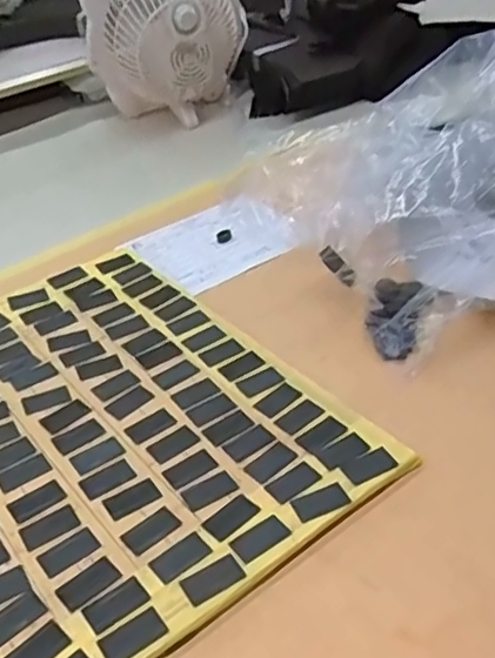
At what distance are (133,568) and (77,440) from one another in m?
0.147

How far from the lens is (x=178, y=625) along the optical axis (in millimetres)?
446

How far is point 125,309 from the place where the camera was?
2.442 ft

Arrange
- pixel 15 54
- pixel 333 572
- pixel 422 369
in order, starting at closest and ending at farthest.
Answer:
pixel 333 572 < pixel 422 369 < pixel 15 54

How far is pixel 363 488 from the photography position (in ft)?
1.738

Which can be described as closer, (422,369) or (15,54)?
(422,369)

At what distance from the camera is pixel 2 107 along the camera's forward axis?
1150 mm

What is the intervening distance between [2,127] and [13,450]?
2.424 ft

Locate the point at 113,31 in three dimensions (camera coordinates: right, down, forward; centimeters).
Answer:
(-19.4, -43.2, 104.0)

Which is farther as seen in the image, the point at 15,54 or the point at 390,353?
the point at 15,54

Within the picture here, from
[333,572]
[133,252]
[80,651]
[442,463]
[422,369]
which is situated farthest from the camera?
[133,252]

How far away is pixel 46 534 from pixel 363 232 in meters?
0.400

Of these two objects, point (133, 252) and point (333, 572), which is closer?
point (333, 572)

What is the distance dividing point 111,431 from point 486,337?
14.34 inches

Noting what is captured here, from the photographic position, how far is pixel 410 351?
2.147 feet

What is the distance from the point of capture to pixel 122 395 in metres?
0.635

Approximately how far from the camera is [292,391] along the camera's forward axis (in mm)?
626

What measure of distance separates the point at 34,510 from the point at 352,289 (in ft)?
1.278

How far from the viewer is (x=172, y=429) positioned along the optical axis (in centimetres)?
59.6

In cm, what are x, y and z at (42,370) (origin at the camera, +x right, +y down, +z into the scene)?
(-19.7, 4.1, 66.9)

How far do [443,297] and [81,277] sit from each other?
0.403m

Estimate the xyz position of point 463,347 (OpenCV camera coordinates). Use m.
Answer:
(0.205, 0.018, 0.646)

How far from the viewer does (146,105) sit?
1.161 meters
